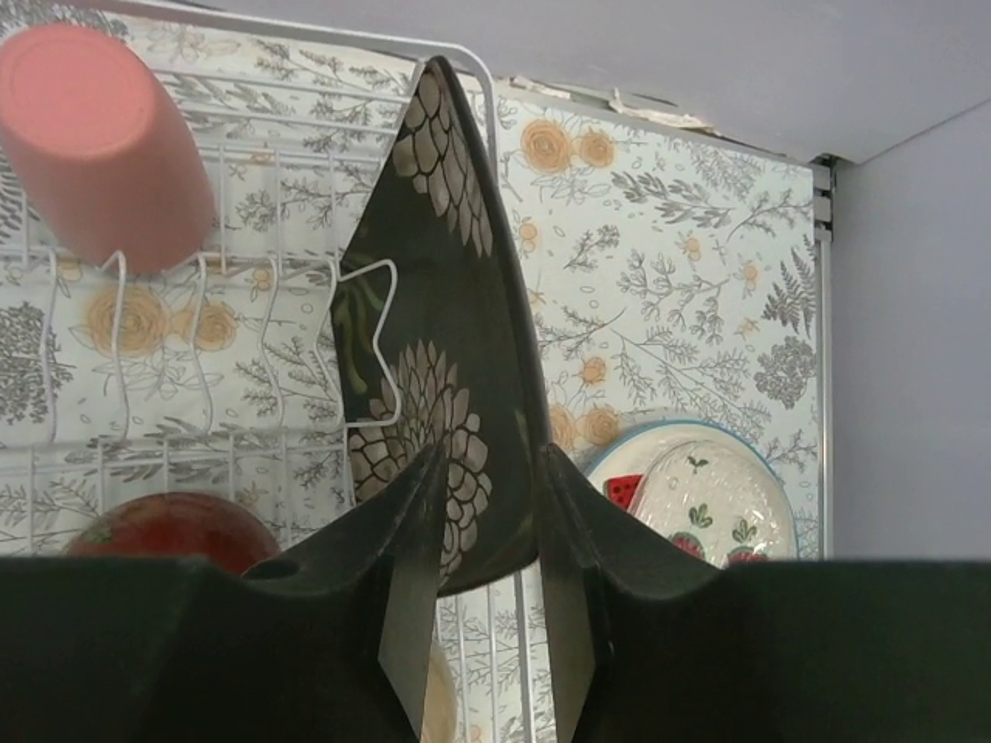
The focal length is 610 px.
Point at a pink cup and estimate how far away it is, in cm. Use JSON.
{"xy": [98, 143], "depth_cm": 21.6}
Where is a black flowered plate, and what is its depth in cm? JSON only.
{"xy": [459, 347], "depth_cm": 22.5}
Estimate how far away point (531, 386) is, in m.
0.176
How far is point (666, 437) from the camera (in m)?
0.430
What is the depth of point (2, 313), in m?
0.311
